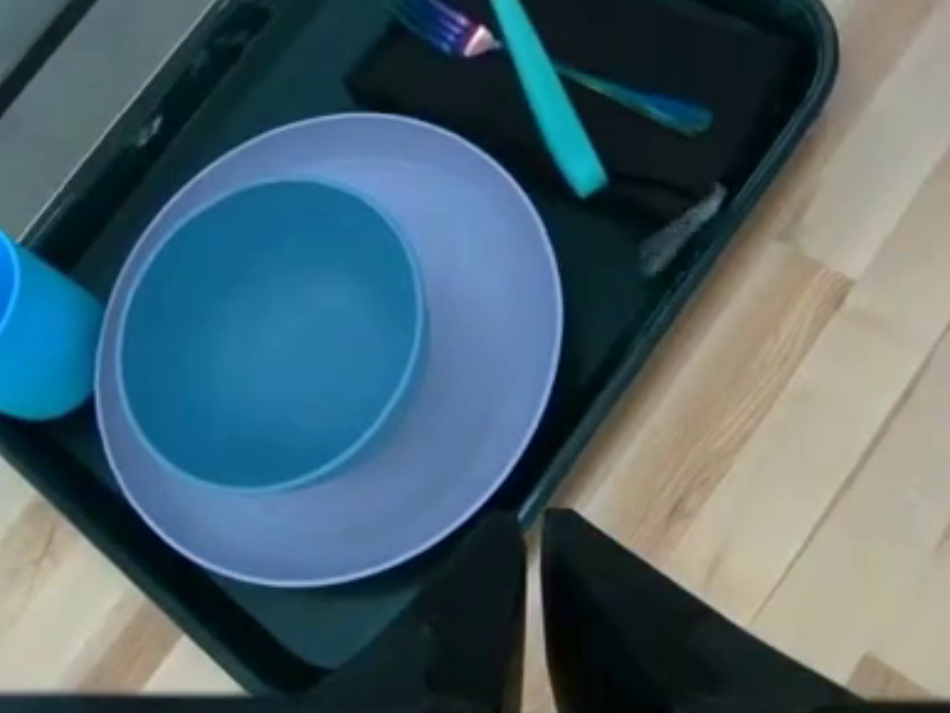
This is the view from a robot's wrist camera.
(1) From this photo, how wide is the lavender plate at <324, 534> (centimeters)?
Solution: 25.0 centimeters
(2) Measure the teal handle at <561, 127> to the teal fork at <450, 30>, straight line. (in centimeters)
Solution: 10.8 centimeters
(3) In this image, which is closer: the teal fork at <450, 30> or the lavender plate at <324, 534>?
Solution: The lavender plate
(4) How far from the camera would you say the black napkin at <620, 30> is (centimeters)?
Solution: 44.1 centimeters
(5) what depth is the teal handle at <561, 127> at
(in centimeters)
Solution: 42.0 centimeters
